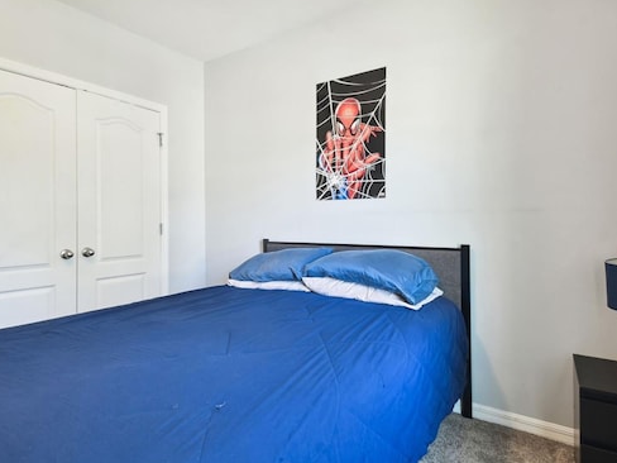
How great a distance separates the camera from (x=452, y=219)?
2129mm

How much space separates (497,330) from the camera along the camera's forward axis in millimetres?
2007

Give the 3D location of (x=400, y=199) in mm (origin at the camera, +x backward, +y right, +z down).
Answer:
(-2332, 620, -219)

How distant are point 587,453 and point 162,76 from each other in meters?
3.76

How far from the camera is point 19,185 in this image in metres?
2.41

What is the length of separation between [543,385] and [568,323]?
37 cm

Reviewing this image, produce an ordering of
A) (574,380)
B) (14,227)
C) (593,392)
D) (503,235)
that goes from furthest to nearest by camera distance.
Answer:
(14,227) → (503,235) → (574,380) → (593,392)

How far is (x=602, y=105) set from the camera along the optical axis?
5.44ft

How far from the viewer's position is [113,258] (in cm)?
291

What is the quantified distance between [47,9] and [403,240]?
2.89 m

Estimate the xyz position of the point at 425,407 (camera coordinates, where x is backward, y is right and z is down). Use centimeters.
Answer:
(-138, 46, 69)

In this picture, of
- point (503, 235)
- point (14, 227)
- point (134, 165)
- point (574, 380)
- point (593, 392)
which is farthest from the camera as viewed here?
point (134, 165)

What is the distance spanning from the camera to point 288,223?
292 cm

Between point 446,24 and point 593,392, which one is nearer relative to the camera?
point 593,392

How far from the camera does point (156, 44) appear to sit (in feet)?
10.2

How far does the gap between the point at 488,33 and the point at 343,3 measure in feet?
3.46

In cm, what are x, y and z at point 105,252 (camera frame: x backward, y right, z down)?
(-286, -155, 15)

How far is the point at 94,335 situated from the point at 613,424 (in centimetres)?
207

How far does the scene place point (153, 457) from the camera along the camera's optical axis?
0.71 metres

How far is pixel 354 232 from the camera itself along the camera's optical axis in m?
2.55

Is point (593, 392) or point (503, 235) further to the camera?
point (503, 235)

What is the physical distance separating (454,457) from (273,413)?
134cm

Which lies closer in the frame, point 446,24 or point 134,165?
point 446,24
